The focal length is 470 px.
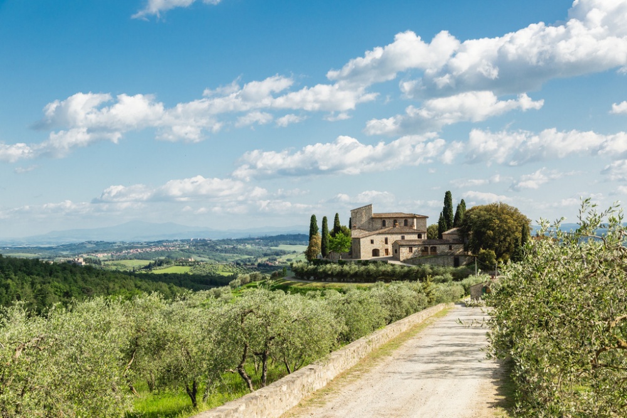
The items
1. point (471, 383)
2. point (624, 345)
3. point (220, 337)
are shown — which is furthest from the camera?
point (220, 337)

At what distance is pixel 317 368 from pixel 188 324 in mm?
7215

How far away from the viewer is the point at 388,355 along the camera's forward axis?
21.3 m

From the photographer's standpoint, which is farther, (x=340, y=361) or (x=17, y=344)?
(x=340, y=361)

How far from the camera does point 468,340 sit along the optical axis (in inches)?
1049

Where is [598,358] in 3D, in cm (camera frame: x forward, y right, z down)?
(672, 411, 215)

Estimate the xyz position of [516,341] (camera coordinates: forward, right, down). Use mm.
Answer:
(7949, 3458, 2250)

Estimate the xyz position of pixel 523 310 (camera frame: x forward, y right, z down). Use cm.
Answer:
(761, 343, 166)

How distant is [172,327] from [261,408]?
9.38 m

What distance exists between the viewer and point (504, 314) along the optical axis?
8219 mm

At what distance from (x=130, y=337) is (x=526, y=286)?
56.2 ft

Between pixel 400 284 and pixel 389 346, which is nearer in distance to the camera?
pixel 389 346

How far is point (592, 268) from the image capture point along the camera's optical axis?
708cm

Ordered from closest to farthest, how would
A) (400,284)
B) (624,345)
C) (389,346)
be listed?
(624,345), (389,346), (400,284)

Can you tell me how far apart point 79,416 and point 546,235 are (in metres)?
12.1

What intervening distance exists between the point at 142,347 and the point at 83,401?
7.09m

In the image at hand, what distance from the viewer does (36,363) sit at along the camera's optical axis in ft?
41.4

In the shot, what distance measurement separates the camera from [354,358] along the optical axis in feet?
62.7

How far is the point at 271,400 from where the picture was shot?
12117 millimetres

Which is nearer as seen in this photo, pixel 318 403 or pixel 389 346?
pixel 318 403

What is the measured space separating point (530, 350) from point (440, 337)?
2185cm

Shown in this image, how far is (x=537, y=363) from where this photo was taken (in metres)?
6.96

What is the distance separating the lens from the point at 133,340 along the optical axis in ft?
66.0
